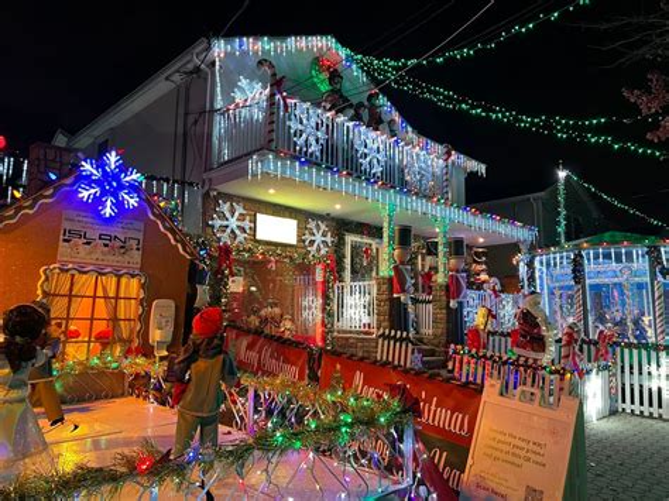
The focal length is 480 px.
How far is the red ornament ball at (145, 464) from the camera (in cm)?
279.2
